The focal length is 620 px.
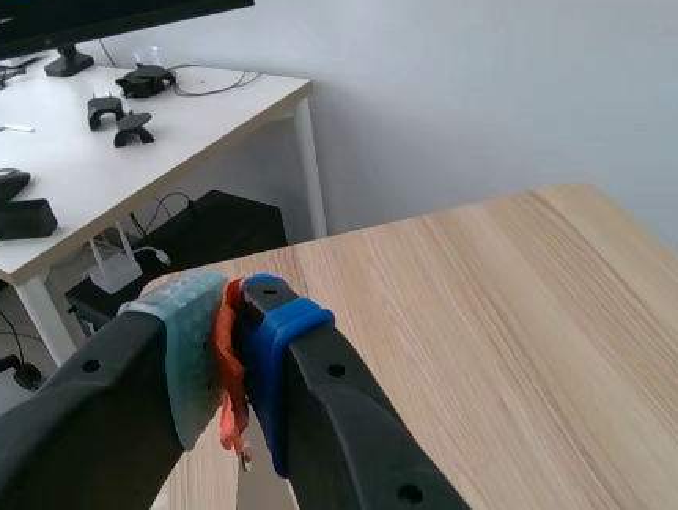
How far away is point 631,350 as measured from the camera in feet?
1.918

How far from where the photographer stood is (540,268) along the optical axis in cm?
69.0

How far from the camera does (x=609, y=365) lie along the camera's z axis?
1.883 ft

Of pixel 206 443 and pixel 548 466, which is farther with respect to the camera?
pixel 206 443

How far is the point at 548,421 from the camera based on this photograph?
535 mm

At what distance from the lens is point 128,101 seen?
1.246m

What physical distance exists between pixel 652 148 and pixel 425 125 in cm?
35.9

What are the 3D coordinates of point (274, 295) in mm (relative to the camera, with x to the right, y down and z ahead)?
(-12, 7, 113)

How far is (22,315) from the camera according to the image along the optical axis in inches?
71.92

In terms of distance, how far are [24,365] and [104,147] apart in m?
0.814

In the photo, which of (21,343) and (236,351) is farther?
(21,343)

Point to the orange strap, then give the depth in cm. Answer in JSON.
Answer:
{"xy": [230, 381], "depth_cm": 11.6}

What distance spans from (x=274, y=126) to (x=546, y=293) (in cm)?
75.1

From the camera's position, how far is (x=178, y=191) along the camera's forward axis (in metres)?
1.487

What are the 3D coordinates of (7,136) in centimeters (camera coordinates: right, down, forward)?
(-67.2, -24.1, 120.2)

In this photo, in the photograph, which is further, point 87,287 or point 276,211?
point 276,211

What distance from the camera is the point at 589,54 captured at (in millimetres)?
878

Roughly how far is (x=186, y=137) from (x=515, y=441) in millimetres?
774
